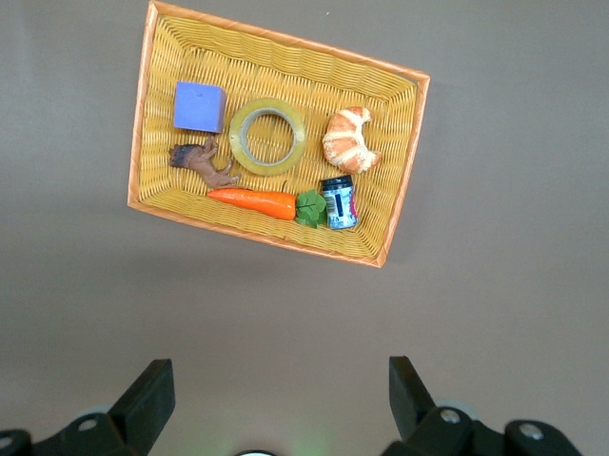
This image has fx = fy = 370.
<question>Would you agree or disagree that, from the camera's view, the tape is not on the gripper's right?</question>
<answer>Agree</answer>
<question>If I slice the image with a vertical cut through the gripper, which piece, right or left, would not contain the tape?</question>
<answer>Right</answer>
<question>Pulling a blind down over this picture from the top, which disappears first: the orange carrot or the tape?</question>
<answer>The tape</answer>
